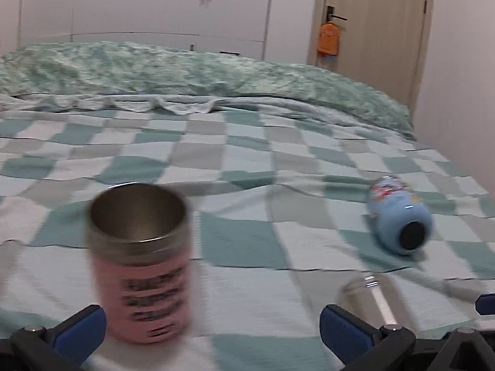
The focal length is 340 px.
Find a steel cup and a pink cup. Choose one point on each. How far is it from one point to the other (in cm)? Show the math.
Steel cup: pixel (373, 297), depth: about 27.0 cm
Pink cup: pixel (142, 266), depth: about 21.4 cm
Gap in the image plane: about 19.0 cm
Depth gap = 27.0 - 21.4 = 5.6 cm
Straight-line distance = sqrt(gap in the image plane^2 + depth gap^2) = sqrt(19.0^2 + 5.6^2) = 19.8 cm
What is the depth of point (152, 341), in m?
0.26
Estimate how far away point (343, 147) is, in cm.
82.6
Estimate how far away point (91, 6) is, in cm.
180.5
